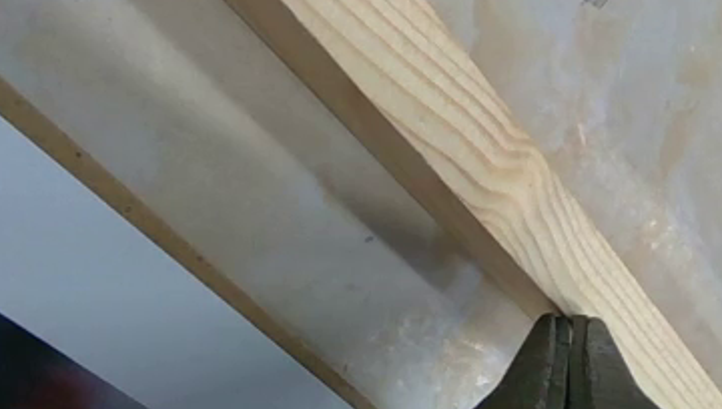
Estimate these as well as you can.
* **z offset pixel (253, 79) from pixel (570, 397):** 20 millimetres
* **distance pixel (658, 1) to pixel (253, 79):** 83 millimetres
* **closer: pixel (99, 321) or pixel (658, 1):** pixel (99, 321)
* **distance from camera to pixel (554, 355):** 119 millimetres
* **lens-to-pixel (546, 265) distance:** 137 millimetres
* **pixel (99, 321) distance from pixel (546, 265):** 64 millimetres
